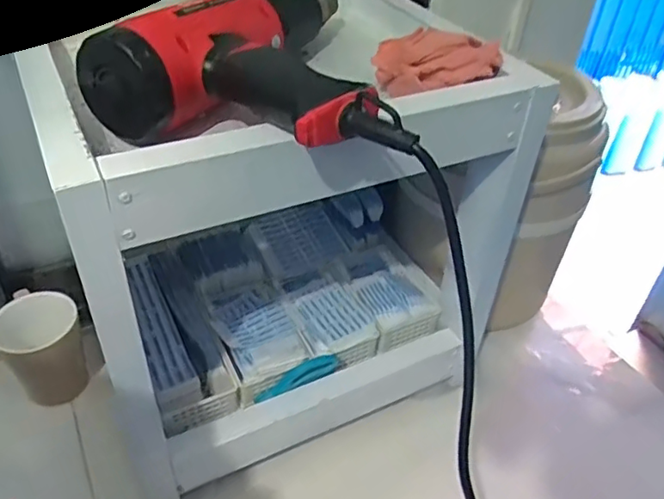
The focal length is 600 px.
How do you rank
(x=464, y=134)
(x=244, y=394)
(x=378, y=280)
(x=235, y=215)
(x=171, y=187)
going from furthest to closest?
(x=378, y=280) → (x=244, y=394) → (x=464, y=134) → (x=235, y=215) → (x=171, y=187)

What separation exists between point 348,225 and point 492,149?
0.26 meters

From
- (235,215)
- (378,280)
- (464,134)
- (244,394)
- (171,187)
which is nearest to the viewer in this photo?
(171,187)

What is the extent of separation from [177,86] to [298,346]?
285mm

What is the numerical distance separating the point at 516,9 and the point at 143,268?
1.705 feet

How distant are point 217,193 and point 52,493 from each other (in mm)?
438

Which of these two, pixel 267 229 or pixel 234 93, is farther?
pixel 267 229

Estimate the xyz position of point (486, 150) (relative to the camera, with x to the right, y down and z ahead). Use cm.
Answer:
(12.7, -8.2, 49.2)

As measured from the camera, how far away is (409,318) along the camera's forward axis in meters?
0.62

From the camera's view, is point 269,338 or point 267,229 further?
point 267,229

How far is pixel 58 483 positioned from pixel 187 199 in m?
0.42

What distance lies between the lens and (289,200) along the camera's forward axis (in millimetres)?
401

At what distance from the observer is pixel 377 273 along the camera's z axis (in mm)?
671

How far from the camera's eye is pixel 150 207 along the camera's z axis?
0.35 meters

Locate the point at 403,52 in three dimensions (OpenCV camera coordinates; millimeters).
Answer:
(56, -152, 463)

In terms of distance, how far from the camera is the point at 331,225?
72.2cm

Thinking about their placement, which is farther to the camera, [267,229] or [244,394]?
[267,229]

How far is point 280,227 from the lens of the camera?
715 mm

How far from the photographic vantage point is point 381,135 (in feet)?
1.06

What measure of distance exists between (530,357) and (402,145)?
0.46 meters

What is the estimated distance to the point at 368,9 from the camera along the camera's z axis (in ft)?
1.99

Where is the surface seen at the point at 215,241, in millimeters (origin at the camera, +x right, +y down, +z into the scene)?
(-130, -9, 666)

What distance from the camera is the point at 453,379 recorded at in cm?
63.9
